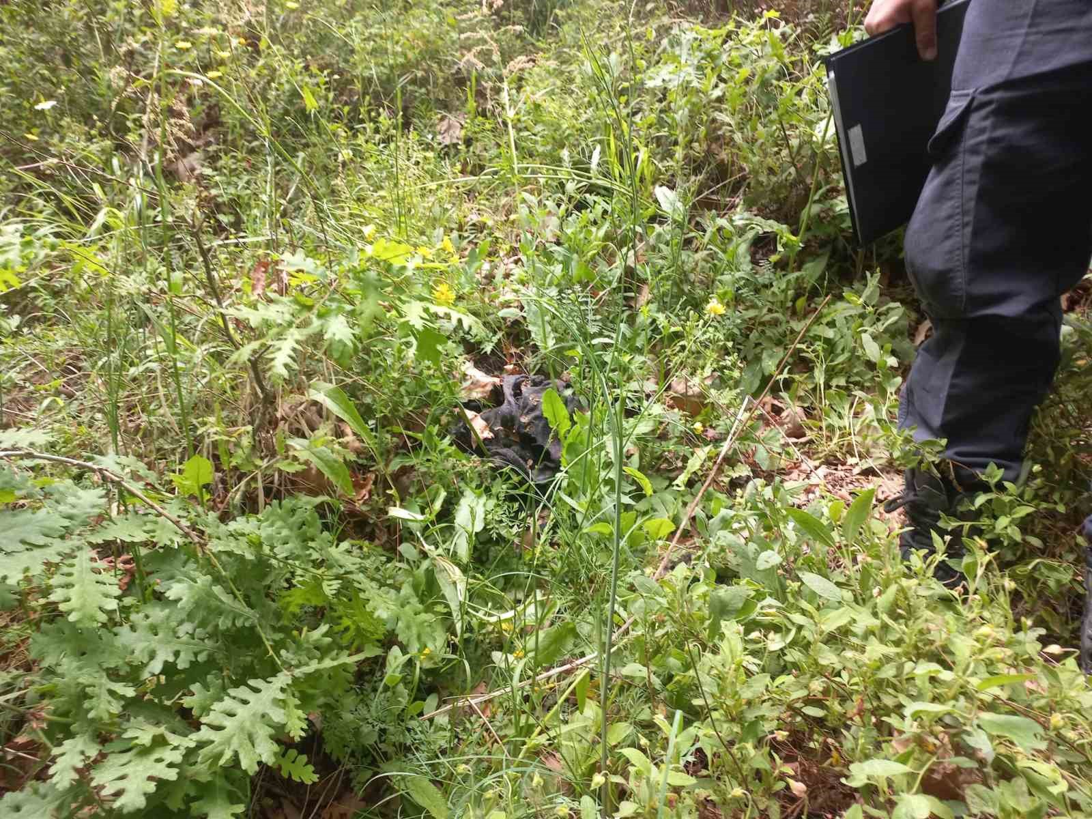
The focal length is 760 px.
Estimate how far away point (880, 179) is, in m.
1.276
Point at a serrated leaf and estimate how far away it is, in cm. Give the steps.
Pixel: (246, 724)
Edge pixels: (207, 762), (289, 677)
Size in pixels = √((289 - 207)² + (762 - 677)²) = 118 px
True size ≈ 11.4 cm
Distance = focal length × true size / size in pixels = 760 × 11.4 / 118 = 73.4 cm
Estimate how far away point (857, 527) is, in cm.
89.8
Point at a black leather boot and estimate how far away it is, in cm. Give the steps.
Pixel: (929, 512)
Edge pixels: (934, 576), (935, 474)
Size in pixels = √((935 - 934)² + (576 - 474)²) = 102 px
True size ≈ 13.9 cm
Distance = focal length × true size / size in pixels = 760 × 13.9 / 102 = 103.6 cm
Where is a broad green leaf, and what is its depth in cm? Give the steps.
Pixel: (451, 589)
Edge pixels: (442, 556), (461, 631)
Size in pixels = √((461 - 442)² + (631 - 556)²) = 77 px
True size ≈ 10.0 cm
Distance = focal length × true size / size in pixels = 760 × 10.0 / 77 = 98.7 cm
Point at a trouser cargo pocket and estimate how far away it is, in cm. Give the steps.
Pixel: (942, 216)
Edge pixels: (934, 317), (953, 92)
Size in pixels = √((953 - 934)² + (317 - 92)²) = 226 px
True size ≈ 29.8 cm
Distance = focal length × true size / size in pixels = 760 × 29.8 / 226 = 100.2 cm
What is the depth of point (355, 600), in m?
0.886
